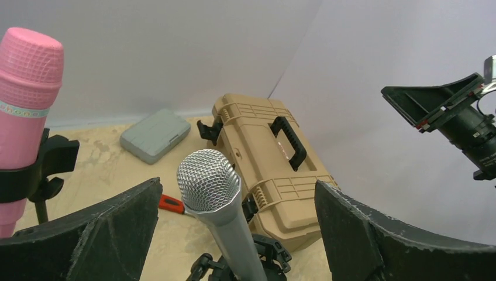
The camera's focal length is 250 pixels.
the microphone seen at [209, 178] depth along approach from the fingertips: 0.019 m.
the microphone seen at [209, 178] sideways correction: Left 0.022 m.
